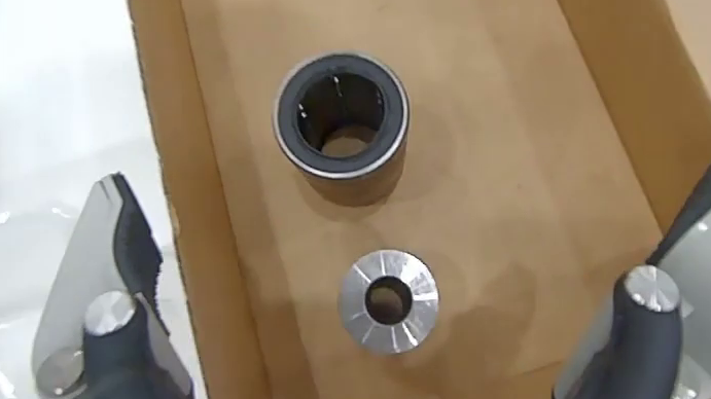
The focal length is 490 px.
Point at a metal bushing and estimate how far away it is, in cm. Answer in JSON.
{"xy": [343, 108], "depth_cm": 21.6}
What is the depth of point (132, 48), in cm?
26.8
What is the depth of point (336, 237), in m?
0.236
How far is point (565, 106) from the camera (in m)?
0.251
